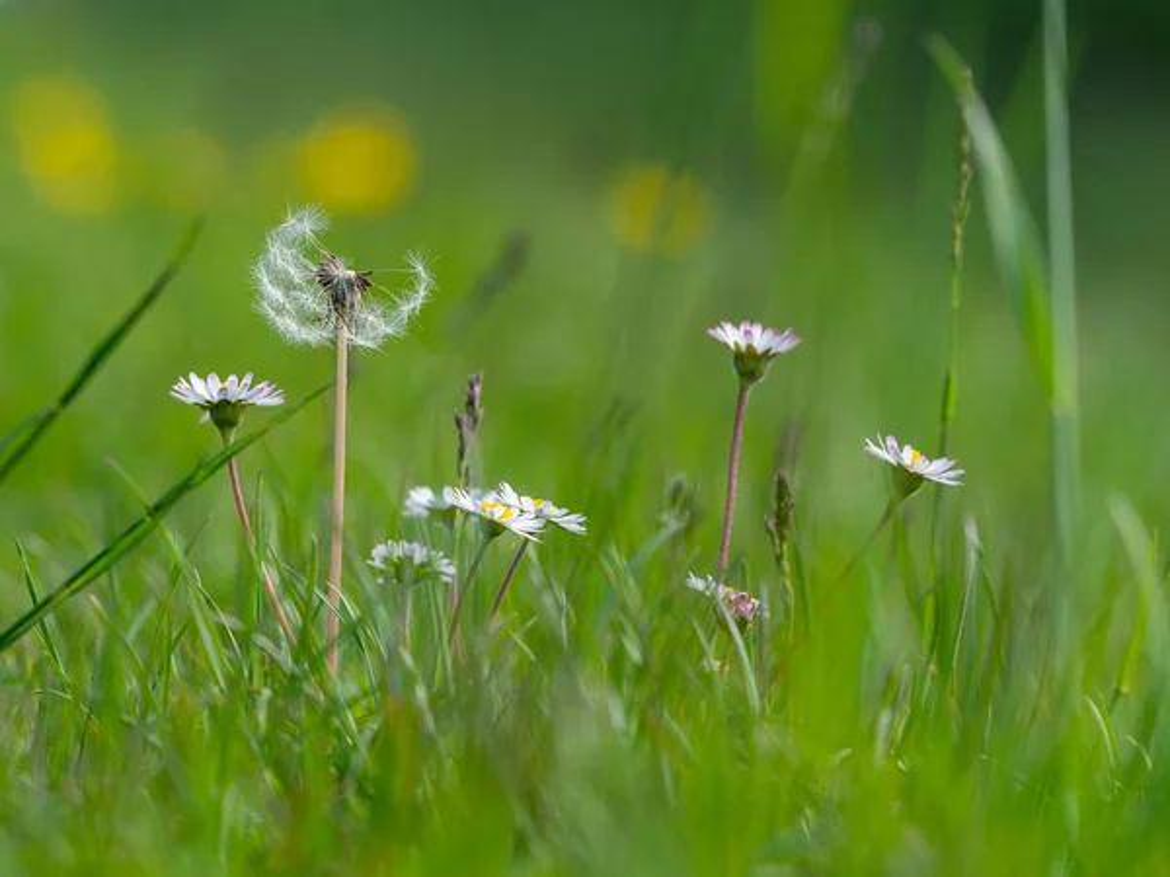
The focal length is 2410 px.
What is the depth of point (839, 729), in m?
0.482
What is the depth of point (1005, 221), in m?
0.537
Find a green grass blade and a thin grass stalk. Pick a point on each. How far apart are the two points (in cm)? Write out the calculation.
Green grass blade: at (1005, 219), depth ≈ 53.7 cm
Thin grass stalk: at (954, 365), depth ≈ 57.7 cm
Offset in the image plane ≈ 3.2 cm
Depth offset = 57.7 - 53.7 = 4.0 cm
Total distance = √(offset in the image plane² + depth offset²) = √(3.2² + 4.0²) = 5.1 cm
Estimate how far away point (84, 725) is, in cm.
48.5
